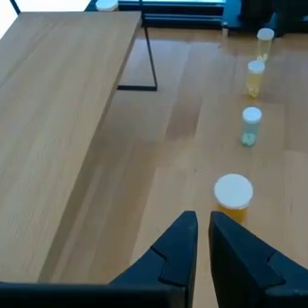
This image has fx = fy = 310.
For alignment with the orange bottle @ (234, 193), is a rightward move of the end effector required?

yes

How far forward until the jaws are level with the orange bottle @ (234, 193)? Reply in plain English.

Close to 235 mm.

